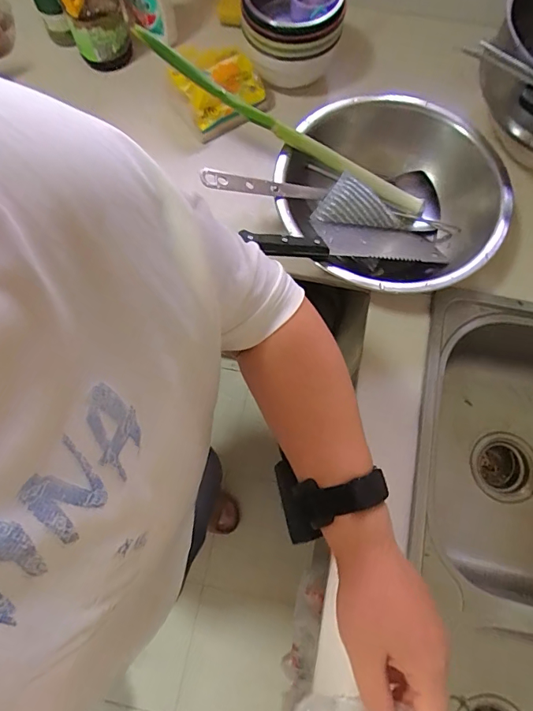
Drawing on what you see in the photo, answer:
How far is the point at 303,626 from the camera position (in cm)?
76.1

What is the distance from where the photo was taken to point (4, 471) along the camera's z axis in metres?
0.196

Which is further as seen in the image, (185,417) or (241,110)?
(241,110)

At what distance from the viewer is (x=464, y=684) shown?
0.619 m

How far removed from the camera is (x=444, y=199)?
2.051 ft

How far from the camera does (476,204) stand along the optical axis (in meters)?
0.597

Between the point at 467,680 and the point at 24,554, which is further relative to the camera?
the point at 467,680

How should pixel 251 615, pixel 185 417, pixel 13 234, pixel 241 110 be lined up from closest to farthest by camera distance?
pixel 13 234 → pixel 185 417 → pixel 241 110 → pixel 251 615

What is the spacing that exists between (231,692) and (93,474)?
48.22 inches

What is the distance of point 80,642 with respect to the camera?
237 mm

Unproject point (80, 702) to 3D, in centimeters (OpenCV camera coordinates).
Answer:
(-11.0, 20.5, 26.0)

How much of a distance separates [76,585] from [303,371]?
0.634 ft

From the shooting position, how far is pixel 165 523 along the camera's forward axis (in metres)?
0.297

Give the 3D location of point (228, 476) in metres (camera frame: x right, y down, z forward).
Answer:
(-0.109, 0.344, 1.251)

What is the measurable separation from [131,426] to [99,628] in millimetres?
117

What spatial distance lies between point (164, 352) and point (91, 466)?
0.072m

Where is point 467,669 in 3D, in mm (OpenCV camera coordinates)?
(284, 444, 622)

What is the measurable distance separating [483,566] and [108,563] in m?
0.608

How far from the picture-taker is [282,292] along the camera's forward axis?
0.326 m

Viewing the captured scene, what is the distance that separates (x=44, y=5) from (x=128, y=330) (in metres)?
0.715

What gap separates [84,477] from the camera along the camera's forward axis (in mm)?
229

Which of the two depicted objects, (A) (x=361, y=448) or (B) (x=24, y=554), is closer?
(B) (x=24, y=554)

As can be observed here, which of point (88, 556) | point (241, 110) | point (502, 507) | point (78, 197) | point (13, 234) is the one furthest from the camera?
point (502, 507)
